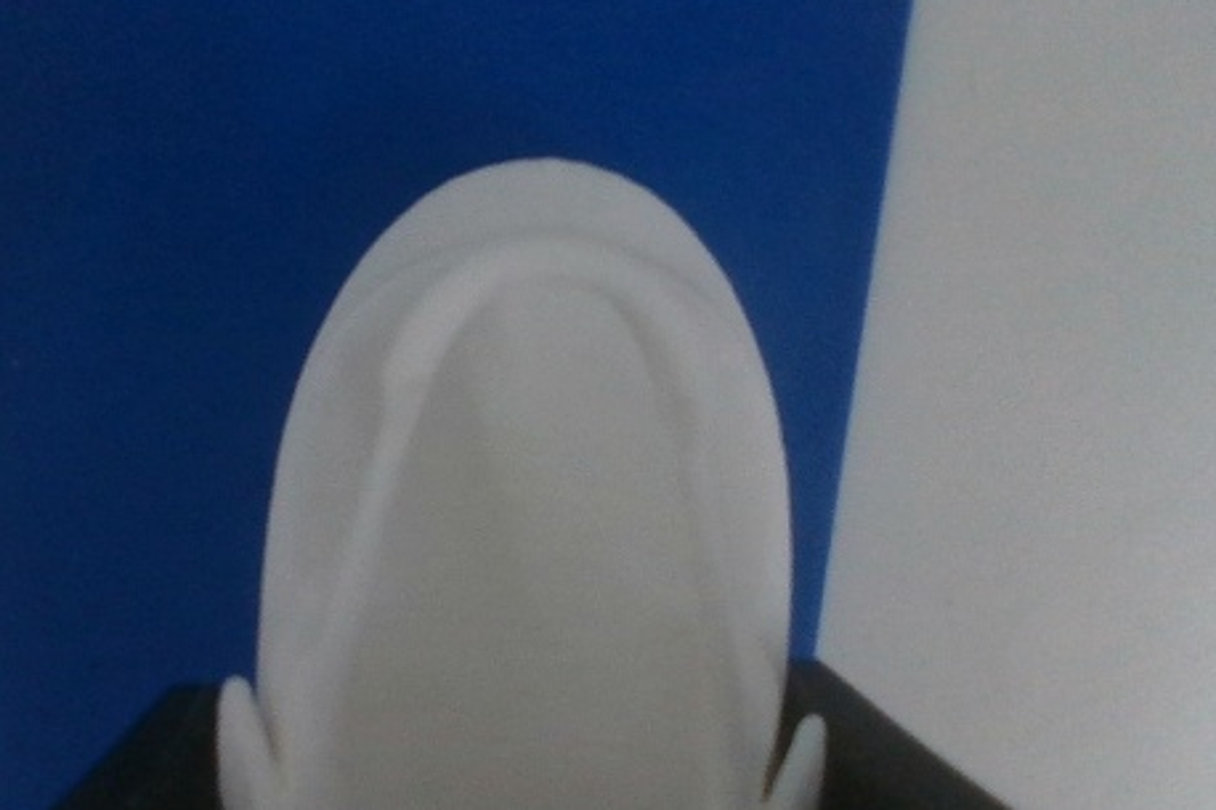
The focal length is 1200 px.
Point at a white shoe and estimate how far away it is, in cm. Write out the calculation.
Position in the image: (497, 763)
Opposite edges: (266, 553), (787, 553)
Span in the image = 787 − 266 = 521 px
Real span ≈ 5.7 cm
Distance = focal length × real span / span in the image = 1200 × 5.7 / 521 = 13.1 cm
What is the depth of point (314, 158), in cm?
12.2
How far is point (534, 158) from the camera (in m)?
0.122
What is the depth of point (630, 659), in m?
0.131
